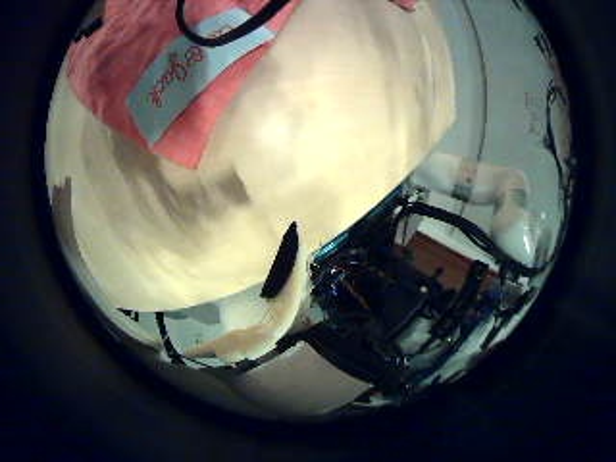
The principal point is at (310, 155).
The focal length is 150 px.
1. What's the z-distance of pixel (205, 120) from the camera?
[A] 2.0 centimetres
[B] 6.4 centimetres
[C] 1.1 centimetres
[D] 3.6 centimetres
[B]
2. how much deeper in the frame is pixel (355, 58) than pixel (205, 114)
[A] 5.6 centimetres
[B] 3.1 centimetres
[A]
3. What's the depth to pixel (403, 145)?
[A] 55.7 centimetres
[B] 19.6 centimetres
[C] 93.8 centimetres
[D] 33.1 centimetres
[B]
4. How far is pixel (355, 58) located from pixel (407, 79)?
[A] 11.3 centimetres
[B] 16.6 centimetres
[A]
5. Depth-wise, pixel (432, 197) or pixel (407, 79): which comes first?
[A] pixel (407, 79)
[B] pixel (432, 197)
[A]
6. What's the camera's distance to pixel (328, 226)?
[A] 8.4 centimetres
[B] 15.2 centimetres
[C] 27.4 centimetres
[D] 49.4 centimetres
[B]
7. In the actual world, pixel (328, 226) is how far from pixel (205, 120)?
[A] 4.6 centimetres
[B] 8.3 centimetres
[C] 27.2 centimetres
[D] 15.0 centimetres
[D]
